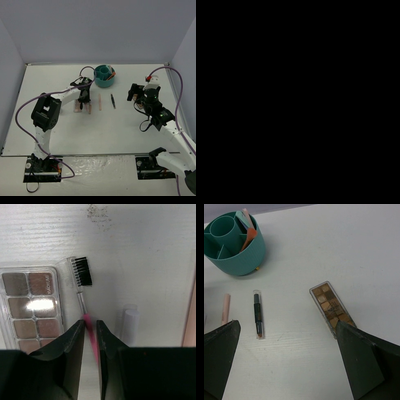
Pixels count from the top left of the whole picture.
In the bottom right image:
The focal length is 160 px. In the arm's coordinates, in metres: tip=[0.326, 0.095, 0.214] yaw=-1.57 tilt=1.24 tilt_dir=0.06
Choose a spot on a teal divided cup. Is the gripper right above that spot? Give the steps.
Teal divided cup: at (233, 244)
Where the gripper would land: (305, 347)
Offset right in the picture ≈ -0.154 m
Offset up in the picture ≈ 0.228 m
Picture right, in the arm's axes = (cos(yaw), sin(yaw)) = (cos(-1.57), sin(-1.57)) = (0.001, -1.000)
Picture up, in the arm's axes = (-sin(yaw), cos(yaw)) = (1.000, 0.001)
Move = offset right · picture right + offset up · picture up = -0.154 · (0.001, -1.000) + 0.228 · (1.000, 0.001) = (0.228, 0.154) m
Target = tip + move = (0.326, 0.095) + (0.228, 0.154) = (0.554, 0.249) m
Distance to move = √(0.228² + 0.154²) = 0.275 m
Lined up (within 0.02 m)? 0.275 ≥ 0.02, so no
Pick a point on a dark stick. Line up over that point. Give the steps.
Dark stick: at (257, 313)
Where the gripper would land: (305, 347)
Offset right in the picture ≈ -0.110 m
Offset up in the picture ≈ 0.079 m
Picture right, in the arm's axes = (cos(yaw), sin(yaw)) = (cos(-1.57), sin(-1.57)) = (0.001, -1.000)
Picture up, in the arm's axes = (-sin(yaw), cos(yaw)) = (1.000, 0.001)
Move = offset right · picture right + offset up · picture up = -0.110 · (0.001, -1.000) + 0.079 · (1.000, 0.001) = (0.079, 0.110) m
Target = tip + move = (0.326, 0.095) + (0.079, 0.110) = (0.405, 0.205) m
Distance to move = √(0.079² + 0.110²) = 0.135 m
Lined up before moving (within 0.02 m)? 0.135 ≥ 0.02, so no
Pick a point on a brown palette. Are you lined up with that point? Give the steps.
Brown palette: at (331, 306)
Where the gripper would land: (305, 347)
Offset right in the picture ≈ 0.062 m
Offset up in the picture ≈ 0.088 m
Picture right, in the arm's axes = (cos(yaw), sin(yaw)) = (cos(-1.57), sin(-1.57)) = (0.001, -1.000)
Picture up, in the arm's axes = (-sin(yaw), cos(yaw)) = (1.000, 0.001)
Move = offset right · picture right + offset up · picture up = 0.062 · (0.001, -1.000) + 0.088 · (1.000, 0.001) = (0.088, -0.062) m
Target = tip + move = (0.326, 0.095) + (0.088, -0.062) = (0.414, 0.033) m
Distance to move = √(0.088² + (-0.062)²) = 0.108 m
Lined up (within 0.02 m)? 0.108 ≥ 0.02, so no
